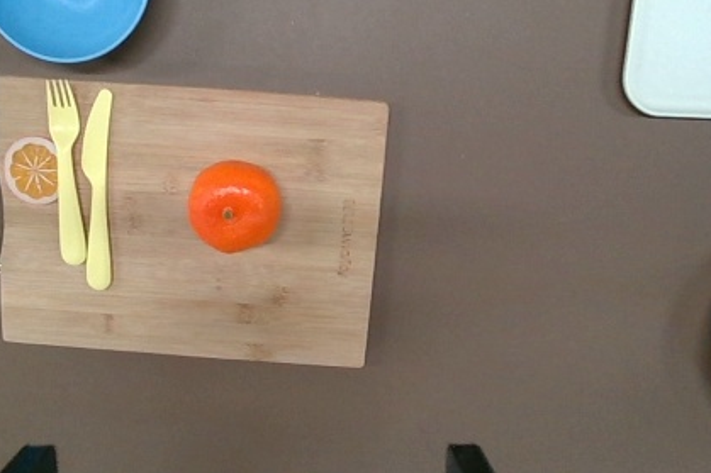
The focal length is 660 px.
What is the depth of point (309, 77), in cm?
55.3
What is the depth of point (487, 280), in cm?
58.8
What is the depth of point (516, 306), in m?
0.593
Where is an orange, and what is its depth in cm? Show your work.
Pixel: (235, 202)
Edge pixels: (189, 205), (280, 205)
Apparent span = 280 - 189 = 91 px
Real span ≈ 7.2 cm
Depth = focal length * real span / apparent span = 660 * 7.2 / 91 = 52.2 cm
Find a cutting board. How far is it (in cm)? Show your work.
Pixel: (284, 300)
Edge pixels: (4, 207), (376, 236)
Apparent span = sqrt((376 - 4)^2 + (236 - 207)^2) = 373 px
Real span ≈ 32.0 cm
Depth = focal length * real span / apparent span = 660 * 32.0 / 373 = 56.6 cm
